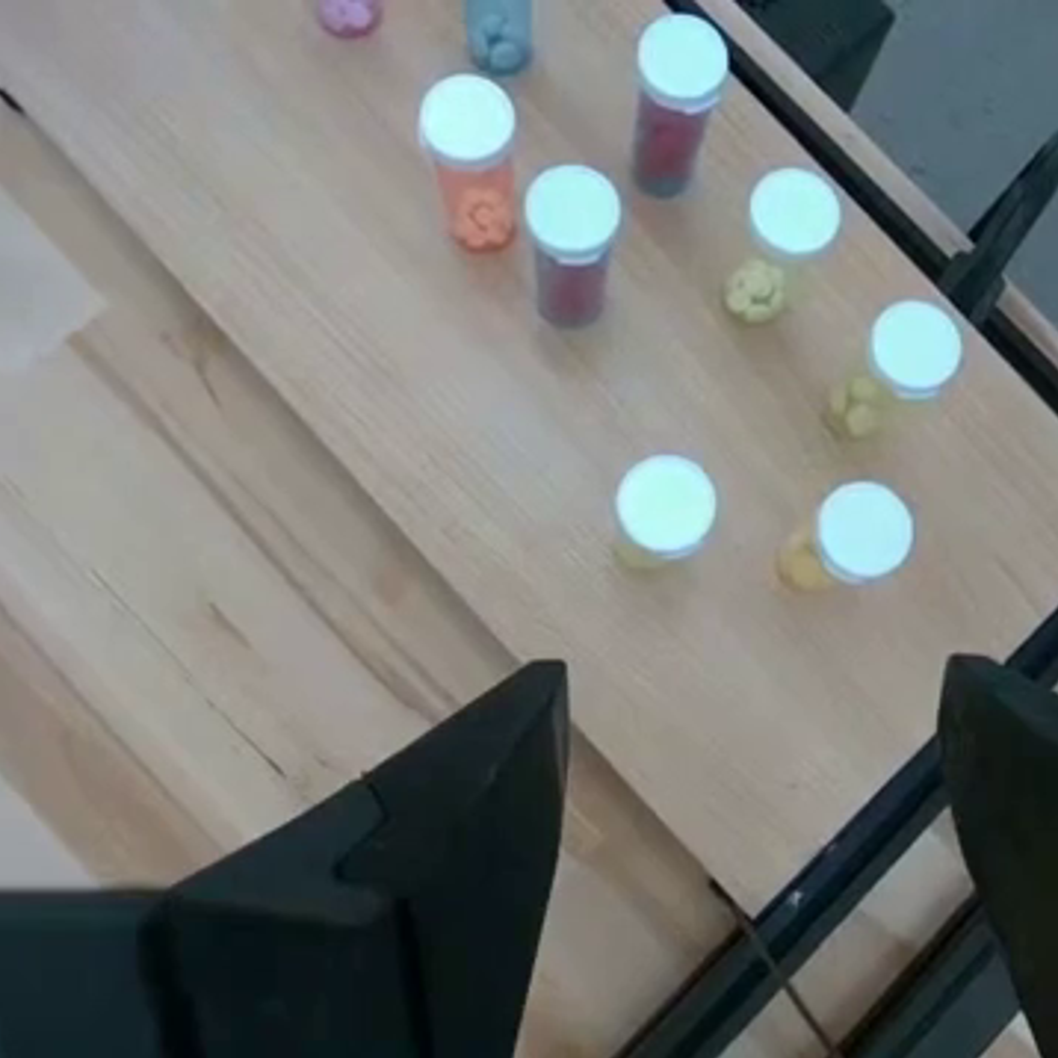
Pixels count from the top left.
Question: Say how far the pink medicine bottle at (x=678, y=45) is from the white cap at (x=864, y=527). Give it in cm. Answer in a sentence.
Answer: A straight line from the pink medicine bottle at (x=678, y=45) to the white cap at (x=864, y=527) would be 14.9 centimetres long.

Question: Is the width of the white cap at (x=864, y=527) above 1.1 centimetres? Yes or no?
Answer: Yes

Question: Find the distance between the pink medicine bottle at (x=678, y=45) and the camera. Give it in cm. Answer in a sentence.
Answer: The camera sees the pink medicine bottle at (x=678, y=45) at a depth of 27.6 centimetres.

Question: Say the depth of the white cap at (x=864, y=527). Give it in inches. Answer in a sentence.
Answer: From where the picture was taken, the white cap at (x=864, y=527) is about 10.2 inches away.

